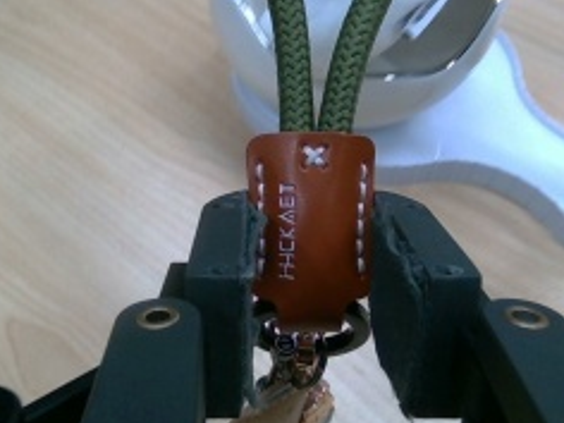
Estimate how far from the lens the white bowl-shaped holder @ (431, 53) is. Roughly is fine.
The camera is 22 centimeters from the white bowl-shaped holder @ (431, 53).

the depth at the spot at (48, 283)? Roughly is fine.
Depth: 23 centimeters.

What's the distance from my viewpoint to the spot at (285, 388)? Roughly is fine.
Roughly 10 centimeters from the viewpoint.

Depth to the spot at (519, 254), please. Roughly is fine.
It's about 25 centimeters away.

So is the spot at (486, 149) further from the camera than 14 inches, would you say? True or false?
False

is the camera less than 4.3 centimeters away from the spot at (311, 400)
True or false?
False

